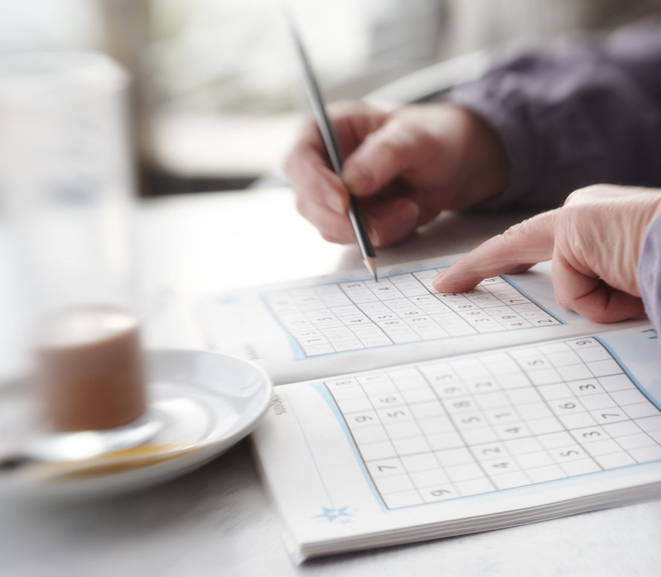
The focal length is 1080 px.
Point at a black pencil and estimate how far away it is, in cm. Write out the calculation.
Location: (332, 149)
Endpoints: (287, 14), (376, 278)
Span in pixels = sqrt((376 - 287)^2 + (278 - 14)^2) = 279 px
Real span: about 13.5 cm
Distance from the camera = focal length * real span / span in pixels = 1080 * 13.5 / 279 = 52.3 cm
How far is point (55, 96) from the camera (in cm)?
33.5
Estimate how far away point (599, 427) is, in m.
0.405
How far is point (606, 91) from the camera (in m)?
0.686
